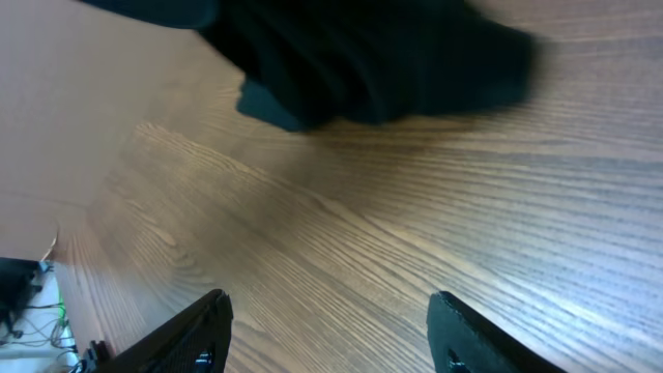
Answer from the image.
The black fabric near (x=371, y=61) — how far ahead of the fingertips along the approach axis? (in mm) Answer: 270
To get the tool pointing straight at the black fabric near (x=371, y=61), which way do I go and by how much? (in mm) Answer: 39 right, then 45 up
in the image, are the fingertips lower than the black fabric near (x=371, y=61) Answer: yes
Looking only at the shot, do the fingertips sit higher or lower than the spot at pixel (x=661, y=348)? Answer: higher
